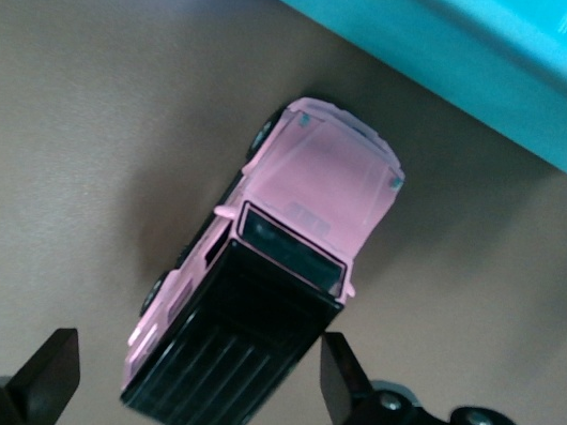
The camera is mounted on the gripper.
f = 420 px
the turquoise bin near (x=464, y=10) distance (gripper tips) = 139 millimeters
the toy near (x=260, y=283) left-right offset from the fingertips = Right 20 millimeters
